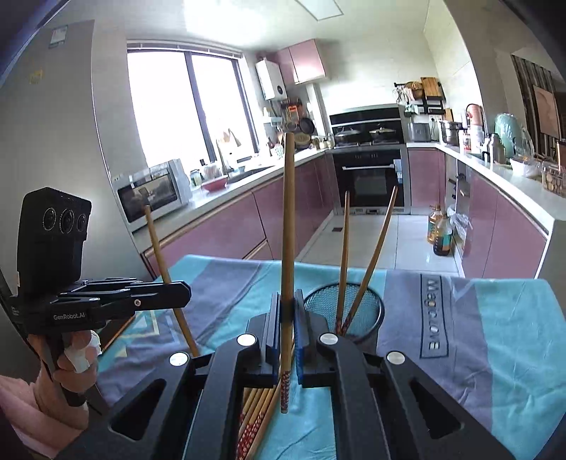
Question: Does pixel <259, 394> fall at a range of less than 0.1 m from the camera?
Answer: No.

Question: depth from camera for pixel <212, 326>
(in meters) Roughly is fine. Answer in a sentence.
Answer: The depth of pixel <212, 326> is 0.3 m.

Question: How far does pixel <377, 198> sit from pixel <387, 147>? (in meters) Roughly is fine. Answer in a sentence.
Answer: Taking depth into account, pixel <387, 147> and pixel <377, 198> are 0.6 m apart.

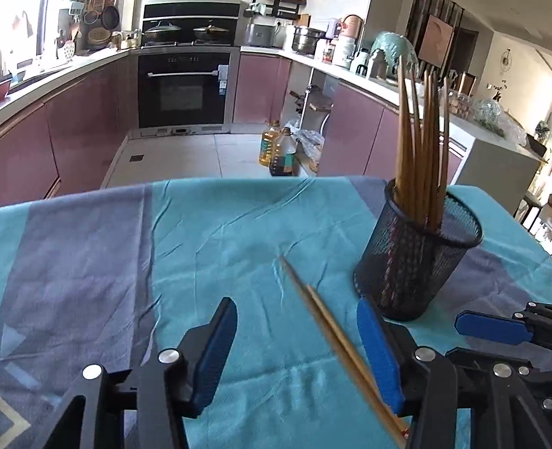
Question: Does pixel <282, 368> fall at a range of less than 0.1 m from the camera?
Answer: No.

Question: depth from camera for pixel <208, 75>
(in meters) Roughly is fine. Answer in a sentence.
Answer: The depth of pixel <208, 75> is 2.0 m.

Question: How far does pixel <278, 230> sit from pixel <208, 75>? (in meters) Roughly is fine. Answer in a sentence.
Answer: Taking depth into account, pixel <208, 75> and pixel <278, 230> are 2.1 m apart.

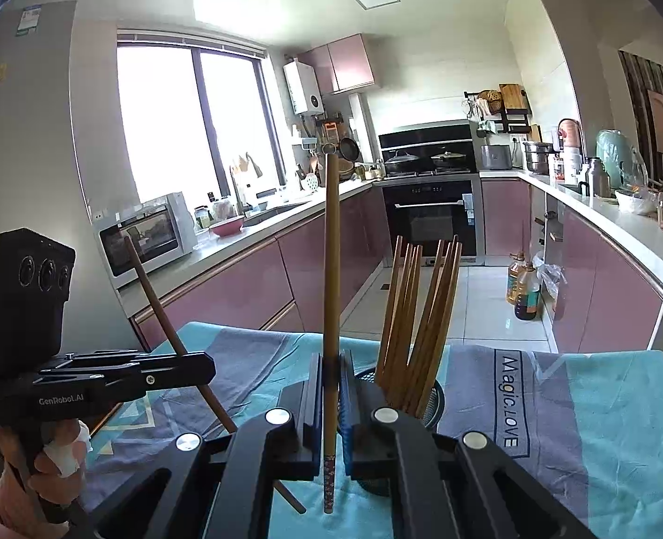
Question: Does pixel <277, 174> fall at a range of less than 1.6 m from the camera?
Answer: No.

Question: depth from camera for pixel <254, 236>
(in meters) Roughly is fine. Answer in a sentence.
Answer: The depth of pixel <254, 236> is 1.1 m.

Question: How far does pixel <160, 79> sit from pixel <498, 479>? (in meters) Roughly is fine. Answer in a sentence.
Answer: Taking depth into account, pixel <498, 479> and pixel <160, 79> are 2.1 m apart.

